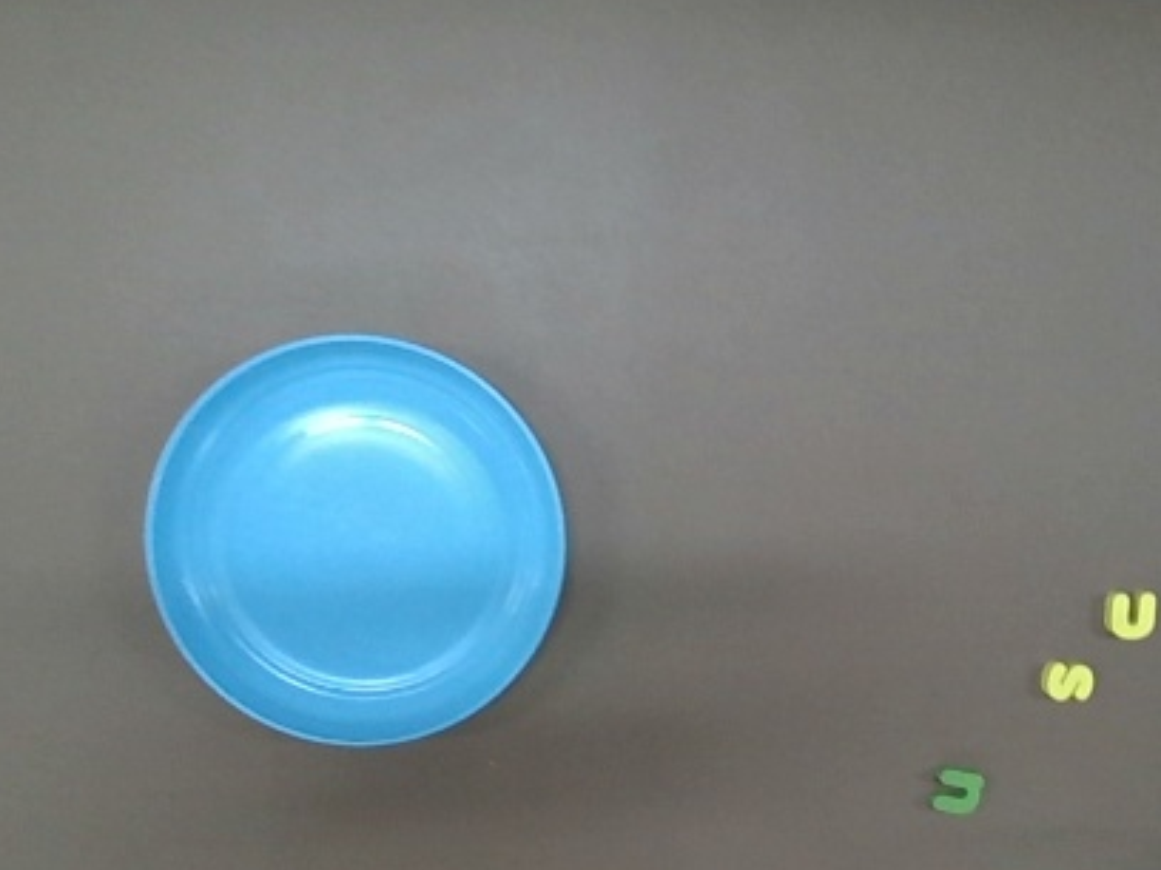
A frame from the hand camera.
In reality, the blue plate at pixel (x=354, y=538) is 20 cm wide.
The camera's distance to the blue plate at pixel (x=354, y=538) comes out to 54 cm.
